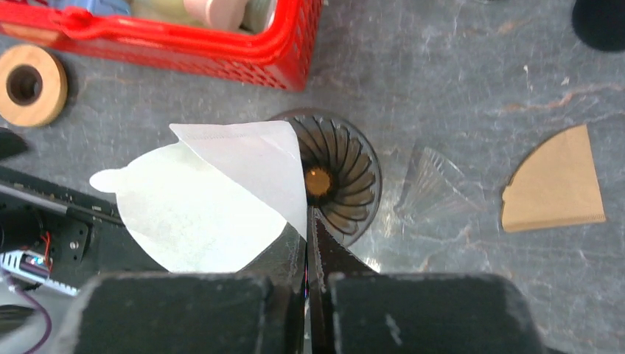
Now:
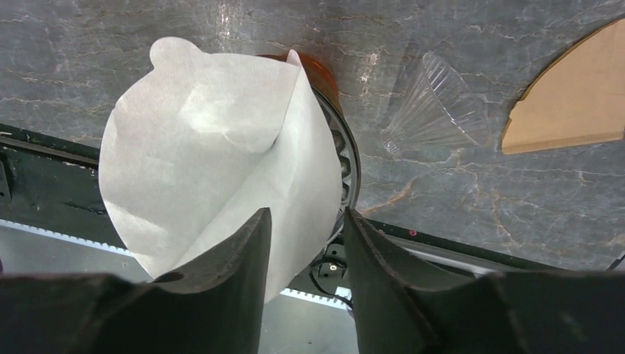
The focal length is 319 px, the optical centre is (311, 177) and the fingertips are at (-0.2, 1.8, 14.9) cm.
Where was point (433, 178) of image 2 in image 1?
[447, 255]
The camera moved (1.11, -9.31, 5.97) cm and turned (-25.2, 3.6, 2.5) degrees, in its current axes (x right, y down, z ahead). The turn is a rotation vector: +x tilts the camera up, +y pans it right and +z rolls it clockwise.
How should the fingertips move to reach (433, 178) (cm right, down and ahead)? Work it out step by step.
Same point in image 1: (447, 255)
Lens distortion: small
Without the rotation = (447, 255) rotated by (25.2, -3.6, -2.5) degrees = (423, 107)
Disparity in y = 107 - 178 = -71 px
Pixels from centre = 107 - 177 = -70 px
Depth = (focal length * move down - pixels from centre * move ahead) / disparity = (319 * (-9.31) - (-70) * 5.97) / (-71) = (-2969.89 - (-417.9)) / (-71) = -2551.99 / (-71) = 35.9 cm
Right of the camera = (x - centre x) * depth / focal length = (433 - 311) * 35.9 / 319 = 13.7 cm
Down from the camera = (y - centre y) * depth / focal length = (178 - 177) * 35.9 / 319 = 0.1 cm
Offset = (right, down, depth) - fingertips = (13.7, 0.1, 35.9) - (-0.2, 1.8, 14.9) = (13.9, -1.7, 21.0) cm
Between the fingers? no
